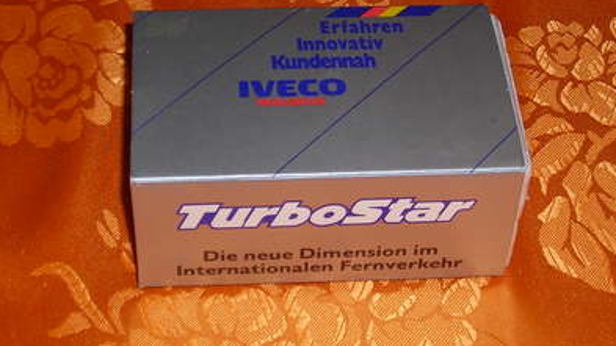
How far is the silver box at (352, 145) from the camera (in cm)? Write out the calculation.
Edge pixels: (125, 145), (529, 148)
True size ≈ 10.1 cm
Apparent size = sqrt((529 - 125)^2 + (148 - 145)^2) = 404 px
Focal length ≈ 1380 px
Distance from the camera = focal length * true size / apparent size = 1380 * 10.1 / 404 = 34.5 cm
